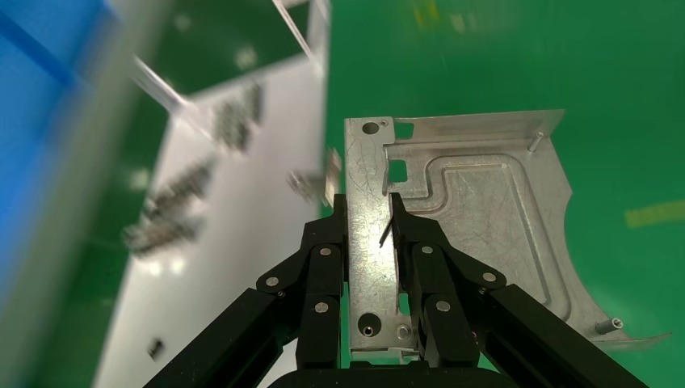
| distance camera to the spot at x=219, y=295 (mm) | 382 |
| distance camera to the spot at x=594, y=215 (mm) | 292 |
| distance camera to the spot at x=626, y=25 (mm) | 358 |
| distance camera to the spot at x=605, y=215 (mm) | 289 |
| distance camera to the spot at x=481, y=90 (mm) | 381 |
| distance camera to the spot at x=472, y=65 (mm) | 399 |
